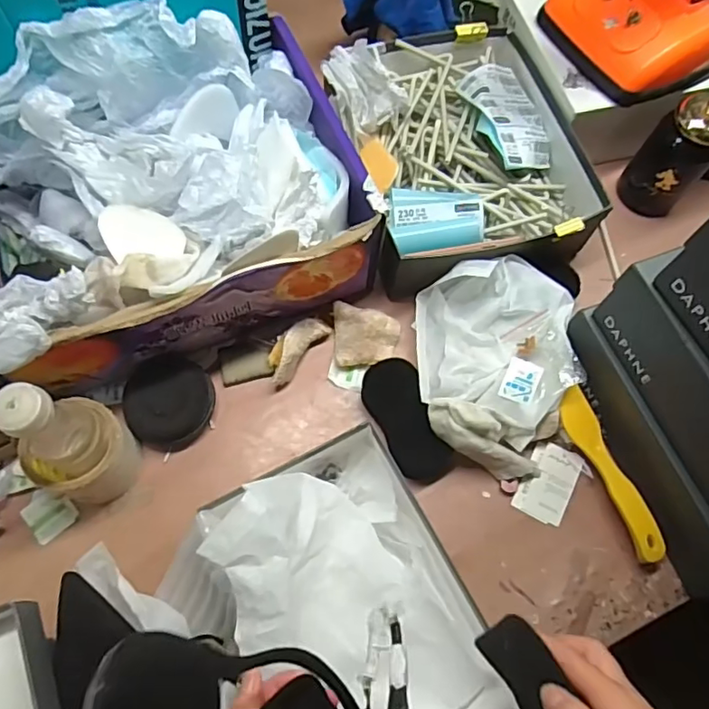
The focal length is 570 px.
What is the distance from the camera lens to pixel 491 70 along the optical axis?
0.706 meters

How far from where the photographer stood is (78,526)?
22.53 inches

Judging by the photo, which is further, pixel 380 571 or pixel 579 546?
pixel 579 546

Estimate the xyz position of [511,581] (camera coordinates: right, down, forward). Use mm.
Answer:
(157, 227, 568)

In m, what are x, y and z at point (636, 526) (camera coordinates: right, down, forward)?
(0.277, 0.169, 0.558)

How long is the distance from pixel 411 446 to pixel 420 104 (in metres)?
0.430

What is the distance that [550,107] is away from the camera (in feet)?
2.276

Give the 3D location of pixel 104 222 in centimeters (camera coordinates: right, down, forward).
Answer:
(-23.5, -12.5, 53.4)

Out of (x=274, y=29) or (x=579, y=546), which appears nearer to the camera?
(x=579, y=546)

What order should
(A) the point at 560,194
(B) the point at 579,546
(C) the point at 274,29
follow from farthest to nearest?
1. (A) the point at 560,194
2. (C) the point at 274,29
3. (B) the point at 579,546

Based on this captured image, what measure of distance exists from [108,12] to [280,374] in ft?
1.243

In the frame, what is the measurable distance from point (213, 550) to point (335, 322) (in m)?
0.316

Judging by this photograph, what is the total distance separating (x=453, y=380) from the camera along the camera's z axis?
0.606 metres

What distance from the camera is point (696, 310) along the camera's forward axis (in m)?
0.450

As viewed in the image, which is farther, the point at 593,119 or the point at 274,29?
the point at 593,119

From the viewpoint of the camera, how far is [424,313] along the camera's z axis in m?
0.641

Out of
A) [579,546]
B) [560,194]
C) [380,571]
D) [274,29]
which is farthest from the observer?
[560,194]

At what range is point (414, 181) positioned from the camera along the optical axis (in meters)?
0.697

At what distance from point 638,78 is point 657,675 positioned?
0.962 metres

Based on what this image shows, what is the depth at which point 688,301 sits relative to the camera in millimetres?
453

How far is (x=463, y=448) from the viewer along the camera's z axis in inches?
22.76

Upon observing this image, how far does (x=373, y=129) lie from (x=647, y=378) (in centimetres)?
42.6

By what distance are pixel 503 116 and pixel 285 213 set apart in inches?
11.99
